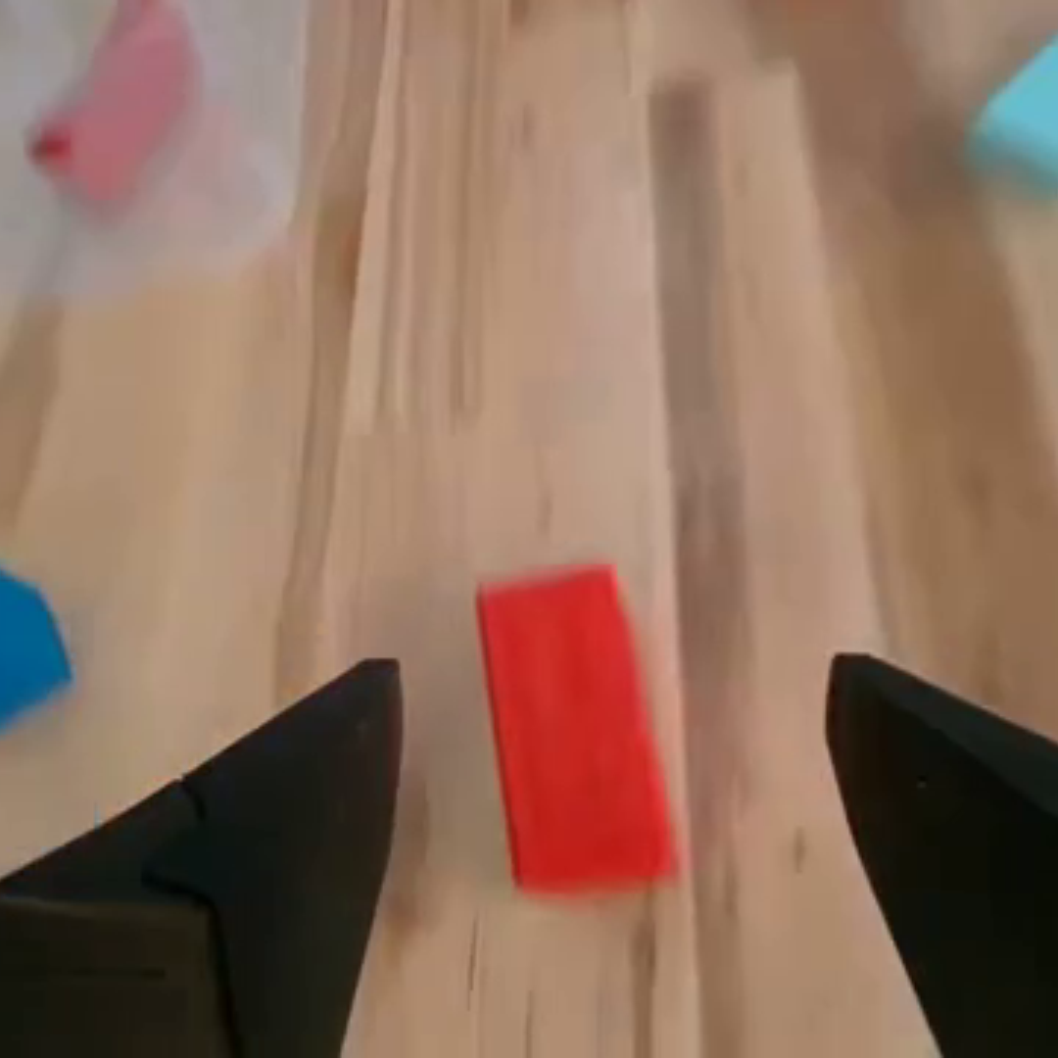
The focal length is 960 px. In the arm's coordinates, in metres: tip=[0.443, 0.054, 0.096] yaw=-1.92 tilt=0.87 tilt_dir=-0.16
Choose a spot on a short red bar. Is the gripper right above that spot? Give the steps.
Short red bar: at (571, 724)
Spot straight below the gripper: (694, 848)
Gap right in the picture ≈ -0.019 m
Gap up in the picture ≈ 0.018 m
Picture right, in the arm's axes = (cos(yaw), sin(yaw)) = (cos(-1.92), sin(-1.92)) = (-0.342, -0.940)
Picture up, in the arm's axes = (-sin(yaw), cos(yaw)) = (0.940, -0.342)
Move = gap right × picture right + gap up × picture up = -0.019 × (-0.342, -0.940) + 0.018 × (0.940, -0.342) = (0.023, 0.012) m
Target = tip + move = (0.443, 0.054) + (0.023, 0.012) = (0.466, 0.066) m
Length of the move = √(0.023² + 0.012²) = 0.026 m
Lined up (within 0.02 m)? 0.026 ≥ 0.02, so no
